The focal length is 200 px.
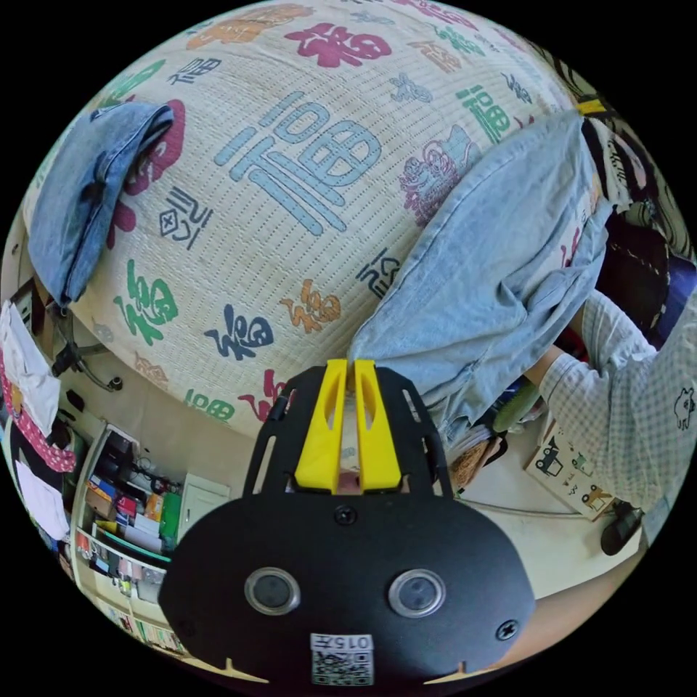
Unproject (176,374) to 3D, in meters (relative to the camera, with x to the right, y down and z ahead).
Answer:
(-0.272, 0.030, 0.245)

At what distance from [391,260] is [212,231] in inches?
8.24

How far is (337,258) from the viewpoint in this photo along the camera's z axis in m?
0.22

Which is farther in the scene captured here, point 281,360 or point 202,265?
point 281,360

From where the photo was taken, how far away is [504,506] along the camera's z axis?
0.82m

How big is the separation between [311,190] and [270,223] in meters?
0.06

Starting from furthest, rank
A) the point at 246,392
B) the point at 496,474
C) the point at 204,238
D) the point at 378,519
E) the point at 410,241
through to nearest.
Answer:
1. the point at 496,474
2. the point at 246,392
3. the point at 410,241
4. the point at 204,238
5. the point at 378,519

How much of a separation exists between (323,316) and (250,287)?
9.7 cm

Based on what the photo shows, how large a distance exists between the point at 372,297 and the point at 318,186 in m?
0.15

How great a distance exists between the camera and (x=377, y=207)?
19.4 cm

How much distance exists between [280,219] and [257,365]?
0.20m

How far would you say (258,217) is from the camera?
170 mm

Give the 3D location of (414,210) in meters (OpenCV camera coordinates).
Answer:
(0.076, -0.173, 0.201)

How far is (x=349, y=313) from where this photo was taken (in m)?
0.26

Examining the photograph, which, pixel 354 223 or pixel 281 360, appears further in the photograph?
pixel 281 360

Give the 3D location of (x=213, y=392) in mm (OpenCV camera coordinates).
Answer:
(-221, 60, 281)

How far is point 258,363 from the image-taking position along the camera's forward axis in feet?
0.91

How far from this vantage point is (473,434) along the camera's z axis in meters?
0.90

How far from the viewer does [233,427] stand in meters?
0.33

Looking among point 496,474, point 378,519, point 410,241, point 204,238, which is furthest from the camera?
point 496,474

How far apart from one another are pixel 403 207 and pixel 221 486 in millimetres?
2019

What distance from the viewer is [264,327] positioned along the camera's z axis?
0.810 ft

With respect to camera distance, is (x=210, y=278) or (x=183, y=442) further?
(x=183, y=442)
